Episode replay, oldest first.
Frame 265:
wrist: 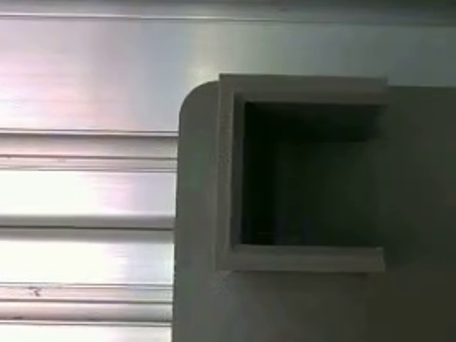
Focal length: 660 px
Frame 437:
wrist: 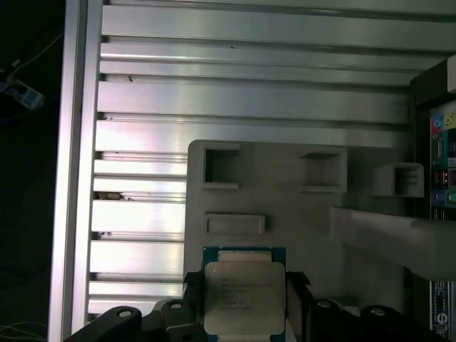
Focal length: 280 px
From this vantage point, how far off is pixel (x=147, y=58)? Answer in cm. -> 28.6 cm
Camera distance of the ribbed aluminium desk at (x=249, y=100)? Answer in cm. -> 28.7 cm
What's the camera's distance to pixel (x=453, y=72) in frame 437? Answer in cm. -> 23.0 cm
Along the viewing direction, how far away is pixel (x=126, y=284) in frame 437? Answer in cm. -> 27.6 cm
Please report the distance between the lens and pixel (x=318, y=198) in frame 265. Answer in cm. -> 16.4 cm
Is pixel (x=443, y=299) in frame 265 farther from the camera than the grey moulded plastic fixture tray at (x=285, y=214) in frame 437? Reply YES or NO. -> NO
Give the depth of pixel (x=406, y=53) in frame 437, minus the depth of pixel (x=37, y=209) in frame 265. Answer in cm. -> 11.6 cm
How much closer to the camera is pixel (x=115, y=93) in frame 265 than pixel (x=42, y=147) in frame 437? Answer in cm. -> 89.9 cm
